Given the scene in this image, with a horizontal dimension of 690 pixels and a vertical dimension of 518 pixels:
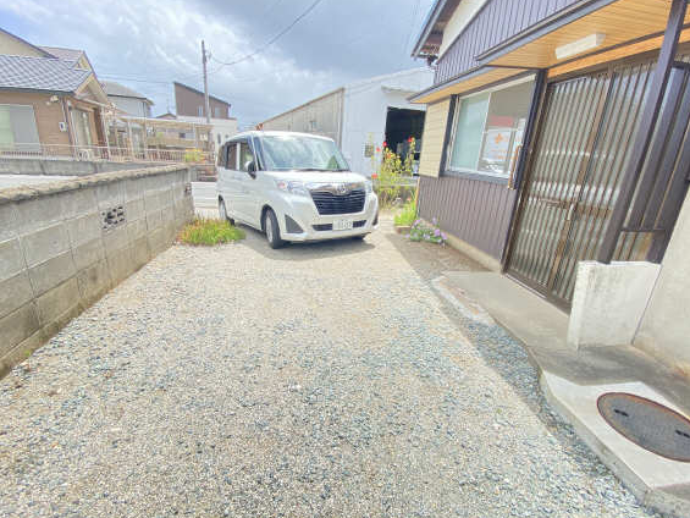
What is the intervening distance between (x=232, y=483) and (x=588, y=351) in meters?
2.85

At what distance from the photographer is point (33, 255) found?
242 cm

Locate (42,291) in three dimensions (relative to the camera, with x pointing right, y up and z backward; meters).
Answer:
(-2.36, -0.25, -2.51)

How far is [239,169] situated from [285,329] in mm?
4021

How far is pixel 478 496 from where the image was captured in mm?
1616

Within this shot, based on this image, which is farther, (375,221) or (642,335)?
(375,221)

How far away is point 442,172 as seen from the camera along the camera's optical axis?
6323mm

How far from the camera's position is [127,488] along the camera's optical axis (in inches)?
61.1

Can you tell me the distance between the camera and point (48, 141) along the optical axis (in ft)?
47.9

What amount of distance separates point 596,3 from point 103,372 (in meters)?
4.42

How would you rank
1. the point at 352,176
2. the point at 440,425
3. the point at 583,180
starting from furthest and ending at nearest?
the point at 352,176 > the point at 583,180 > the point at 440,425

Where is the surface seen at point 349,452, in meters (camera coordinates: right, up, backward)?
(0.03, -1.08, -1.82)

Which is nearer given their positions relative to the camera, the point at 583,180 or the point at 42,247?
the point at 42,247

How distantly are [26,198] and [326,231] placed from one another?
3454mm

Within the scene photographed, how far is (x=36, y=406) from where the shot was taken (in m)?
1.99

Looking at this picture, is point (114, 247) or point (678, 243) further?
point (114, 247)

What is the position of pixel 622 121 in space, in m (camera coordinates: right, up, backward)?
(2.54, 1.26, -3.01)

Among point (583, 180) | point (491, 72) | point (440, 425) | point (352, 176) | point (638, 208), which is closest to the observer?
point (440, 425)

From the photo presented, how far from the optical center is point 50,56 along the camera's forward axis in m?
21.9

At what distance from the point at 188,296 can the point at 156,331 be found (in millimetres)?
777

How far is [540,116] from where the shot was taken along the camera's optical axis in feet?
13.2

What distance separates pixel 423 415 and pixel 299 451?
0.81 meters

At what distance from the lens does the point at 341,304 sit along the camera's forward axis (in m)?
3.61
